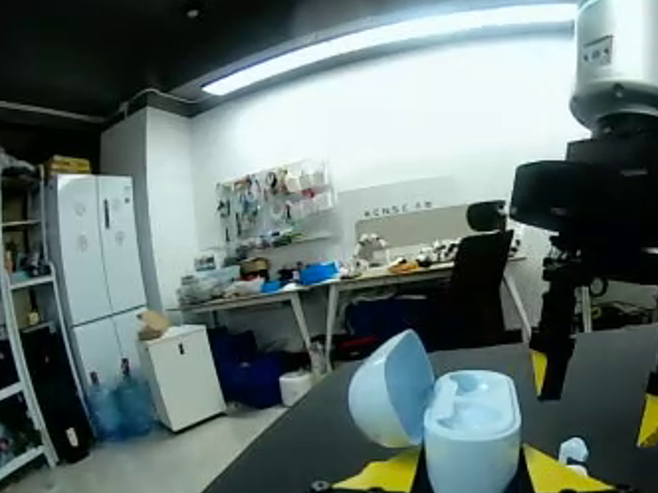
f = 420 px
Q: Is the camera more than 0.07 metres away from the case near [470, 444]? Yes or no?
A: yes
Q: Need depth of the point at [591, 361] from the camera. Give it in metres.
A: 0.440
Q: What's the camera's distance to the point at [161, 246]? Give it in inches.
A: 137.5
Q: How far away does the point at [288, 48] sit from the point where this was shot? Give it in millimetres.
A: 3086
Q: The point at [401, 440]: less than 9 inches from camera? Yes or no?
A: yes
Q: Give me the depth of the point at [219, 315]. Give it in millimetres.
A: 3557
